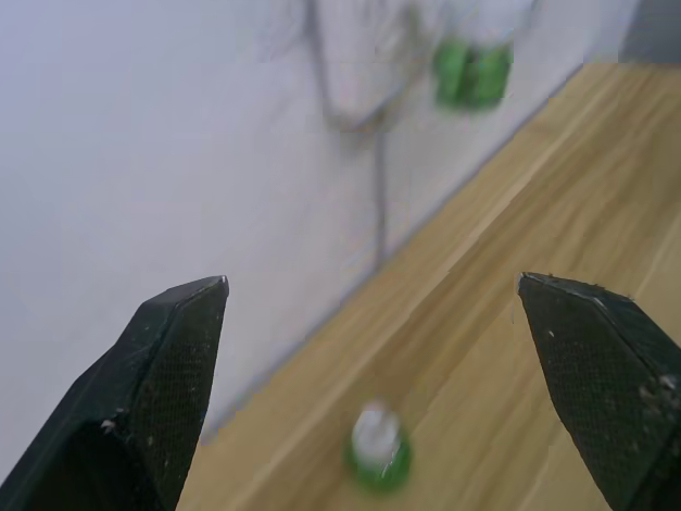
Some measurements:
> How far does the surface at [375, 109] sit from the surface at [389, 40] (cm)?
My estimate is 3.9 cm.
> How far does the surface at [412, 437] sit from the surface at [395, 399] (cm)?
My estimate is 3.2 cm.
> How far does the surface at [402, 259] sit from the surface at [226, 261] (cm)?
My estimate is 20.7 cm.
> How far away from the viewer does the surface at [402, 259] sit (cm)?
Roughly 42.5 cm from the viewpoint.
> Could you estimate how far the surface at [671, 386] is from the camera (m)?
Roughly 0.059 m from the viewpoint.
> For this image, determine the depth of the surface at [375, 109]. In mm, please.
The surface at [375, 109] sits about 264 mm away.
